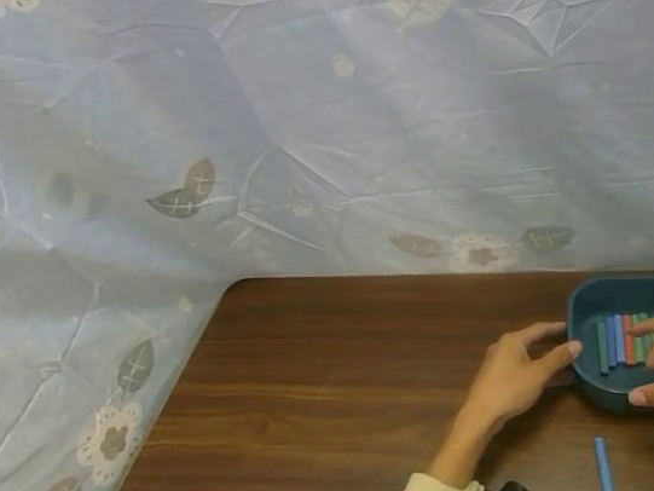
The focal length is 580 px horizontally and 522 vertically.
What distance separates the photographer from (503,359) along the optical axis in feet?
1.765

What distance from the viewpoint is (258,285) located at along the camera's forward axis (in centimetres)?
89.4

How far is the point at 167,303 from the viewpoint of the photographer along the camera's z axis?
0.785 metres

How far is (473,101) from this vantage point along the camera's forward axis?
0.561 meters

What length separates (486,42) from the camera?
506 mm

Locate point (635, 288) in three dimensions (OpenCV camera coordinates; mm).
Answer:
(366, 58, 642)

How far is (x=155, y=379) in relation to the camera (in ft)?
2.489

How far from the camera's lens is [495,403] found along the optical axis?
1.654 feet

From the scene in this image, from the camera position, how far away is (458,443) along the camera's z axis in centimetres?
49.7

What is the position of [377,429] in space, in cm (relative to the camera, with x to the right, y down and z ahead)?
(5.7, 21.9, 63.4)

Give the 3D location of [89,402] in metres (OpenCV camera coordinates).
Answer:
(-0.239, 0.179, 0.671)

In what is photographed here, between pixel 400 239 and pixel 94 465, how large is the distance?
0.432 m

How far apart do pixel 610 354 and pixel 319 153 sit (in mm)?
408

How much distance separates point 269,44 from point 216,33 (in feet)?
0.159

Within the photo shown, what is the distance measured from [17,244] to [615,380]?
594 mm

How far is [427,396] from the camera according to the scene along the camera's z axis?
65.1 cm

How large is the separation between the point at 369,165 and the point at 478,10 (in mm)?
232
